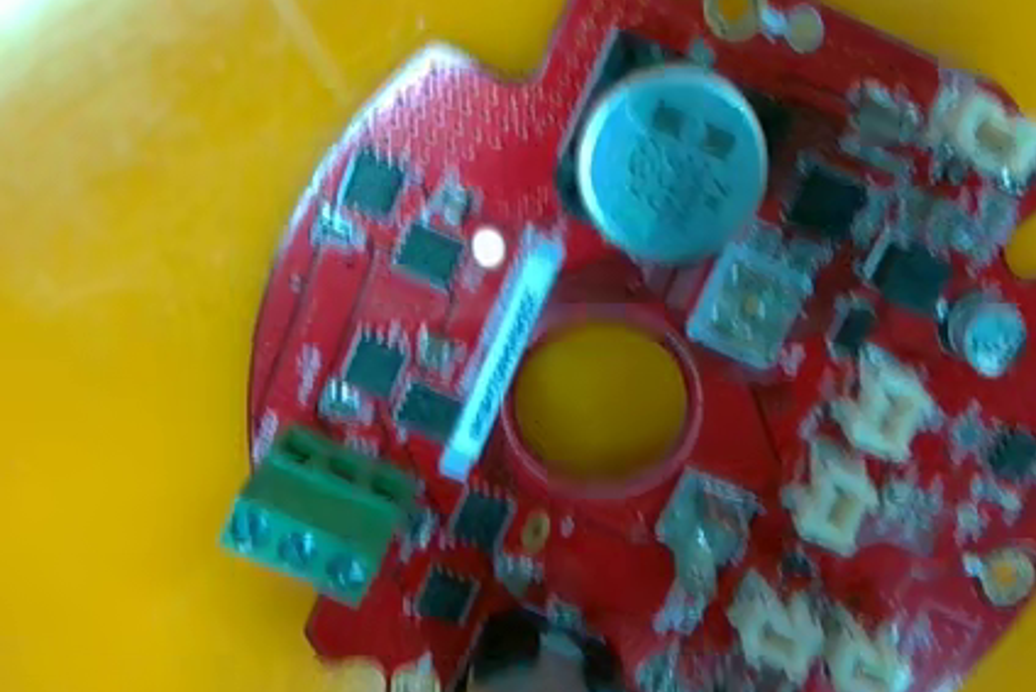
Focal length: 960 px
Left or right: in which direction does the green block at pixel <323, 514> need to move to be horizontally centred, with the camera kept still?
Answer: Right
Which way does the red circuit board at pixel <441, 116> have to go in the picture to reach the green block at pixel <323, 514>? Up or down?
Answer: Down
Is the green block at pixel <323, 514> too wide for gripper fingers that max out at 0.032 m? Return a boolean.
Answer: False
